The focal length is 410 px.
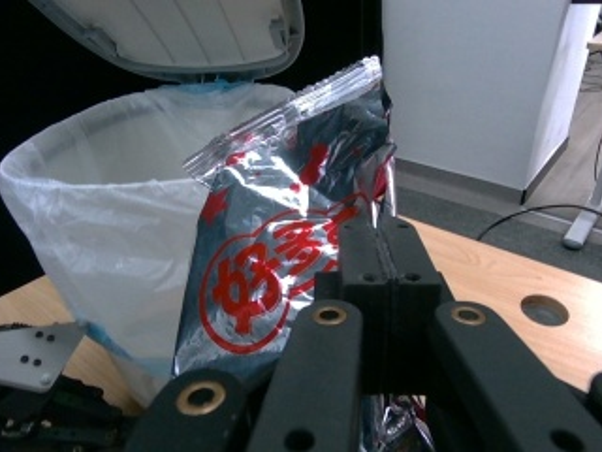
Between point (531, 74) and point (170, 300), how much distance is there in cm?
167.9

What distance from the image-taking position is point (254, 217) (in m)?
0.134

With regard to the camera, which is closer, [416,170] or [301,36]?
[301,36]

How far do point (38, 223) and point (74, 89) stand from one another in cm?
114.9

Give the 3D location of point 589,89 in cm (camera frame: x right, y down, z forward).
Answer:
(227.0, -107.5, 299.9)

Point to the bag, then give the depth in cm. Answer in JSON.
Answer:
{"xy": [277, 234], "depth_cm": 12.8}

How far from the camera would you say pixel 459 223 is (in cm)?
168.0

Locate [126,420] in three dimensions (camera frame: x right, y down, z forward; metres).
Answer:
(-0.136, 0.154, 0.335)

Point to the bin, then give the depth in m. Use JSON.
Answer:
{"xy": [100, 217], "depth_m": 0.230}

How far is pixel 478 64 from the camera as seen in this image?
1587mm

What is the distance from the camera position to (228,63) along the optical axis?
0.370 meters

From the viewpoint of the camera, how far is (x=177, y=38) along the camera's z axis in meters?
0.347

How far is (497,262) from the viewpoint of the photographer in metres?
0.505

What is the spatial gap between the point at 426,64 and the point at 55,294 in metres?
1.658

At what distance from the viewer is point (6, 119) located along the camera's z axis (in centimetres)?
112.9

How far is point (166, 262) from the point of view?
0.241 meters

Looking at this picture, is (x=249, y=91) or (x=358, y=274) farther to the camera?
(x=249, y=91)

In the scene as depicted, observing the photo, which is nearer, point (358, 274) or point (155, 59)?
point (358, 274)

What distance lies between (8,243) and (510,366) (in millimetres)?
1476
